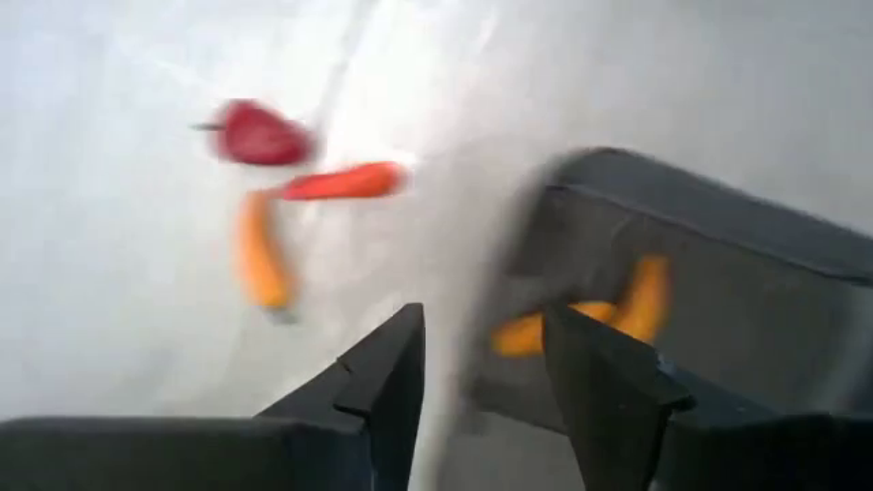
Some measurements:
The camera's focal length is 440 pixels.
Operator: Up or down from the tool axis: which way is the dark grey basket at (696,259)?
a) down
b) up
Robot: a
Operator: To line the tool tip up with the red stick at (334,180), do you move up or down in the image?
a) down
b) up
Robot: b
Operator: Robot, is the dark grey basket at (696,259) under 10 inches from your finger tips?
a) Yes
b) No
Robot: a
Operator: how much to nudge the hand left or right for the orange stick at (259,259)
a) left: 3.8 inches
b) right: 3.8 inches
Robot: a
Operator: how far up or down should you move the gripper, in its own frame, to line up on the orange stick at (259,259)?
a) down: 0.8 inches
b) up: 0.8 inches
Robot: a
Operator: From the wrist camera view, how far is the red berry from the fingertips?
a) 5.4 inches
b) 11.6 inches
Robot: a
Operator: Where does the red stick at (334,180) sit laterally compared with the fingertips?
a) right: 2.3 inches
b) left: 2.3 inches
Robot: b
